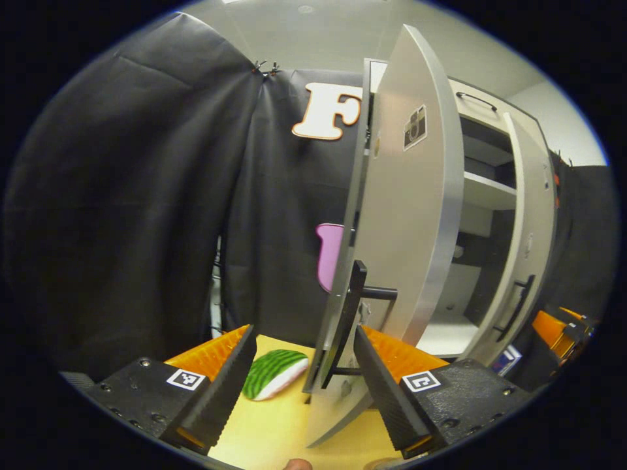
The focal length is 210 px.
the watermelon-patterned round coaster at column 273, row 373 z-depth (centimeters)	43.7
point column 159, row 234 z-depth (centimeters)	41.1
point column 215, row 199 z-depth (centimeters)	59.2
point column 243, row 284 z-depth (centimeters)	73.1
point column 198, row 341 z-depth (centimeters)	54.7
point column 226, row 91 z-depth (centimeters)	51.0
